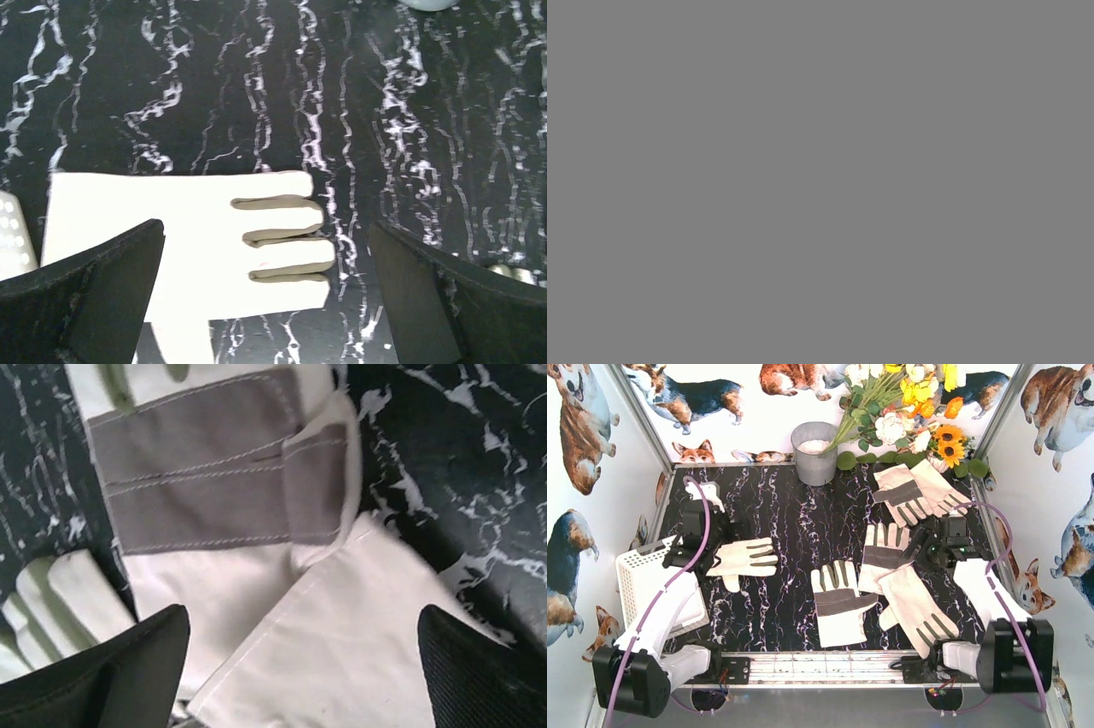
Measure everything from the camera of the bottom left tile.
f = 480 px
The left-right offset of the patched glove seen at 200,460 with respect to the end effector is 5 centimetres left.
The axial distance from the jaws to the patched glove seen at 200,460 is 9 centimetres.
